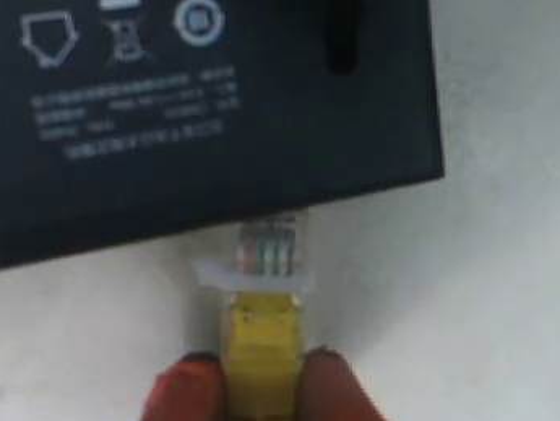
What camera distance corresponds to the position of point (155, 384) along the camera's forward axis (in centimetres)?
12.8

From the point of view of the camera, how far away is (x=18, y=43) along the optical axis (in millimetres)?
91

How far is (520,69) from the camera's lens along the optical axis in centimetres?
14.2

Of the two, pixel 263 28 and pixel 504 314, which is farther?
pixel 504 314

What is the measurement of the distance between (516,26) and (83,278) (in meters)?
0.085

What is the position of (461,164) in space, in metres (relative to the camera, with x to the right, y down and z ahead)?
(0.032, -0.008, 0.141)

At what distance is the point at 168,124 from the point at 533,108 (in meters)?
0.075

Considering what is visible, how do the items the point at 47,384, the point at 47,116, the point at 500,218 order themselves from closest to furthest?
the point at 47,116 → the point at 47,384 → the point at 500,218

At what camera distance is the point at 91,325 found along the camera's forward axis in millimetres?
125

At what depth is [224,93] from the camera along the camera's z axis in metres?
0.099

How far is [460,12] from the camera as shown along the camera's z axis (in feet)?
0.447

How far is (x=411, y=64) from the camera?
10.6 centimetres

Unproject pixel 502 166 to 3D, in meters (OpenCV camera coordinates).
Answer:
(0.040, -0.008, 0.144)

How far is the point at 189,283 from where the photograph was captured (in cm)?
12.9

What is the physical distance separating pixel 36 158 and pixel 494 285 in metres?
0.089

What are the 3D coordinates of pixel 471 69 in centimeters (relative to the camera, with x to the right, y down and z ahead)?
(3.3, -2.4, 13.9)

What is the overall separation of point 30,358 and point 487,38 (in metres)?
0.092

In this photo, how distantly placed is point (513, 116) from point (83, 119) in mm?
81

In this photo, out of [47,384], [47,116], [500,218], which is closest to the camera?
[47,116]

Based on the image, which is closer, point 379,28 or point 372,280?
point 379,28

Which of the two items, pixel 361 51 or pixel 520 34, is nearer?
pixel 361 51

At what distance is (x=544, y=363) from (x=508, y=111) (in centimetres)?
4.9

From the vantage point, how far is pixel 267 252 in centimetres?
11.9
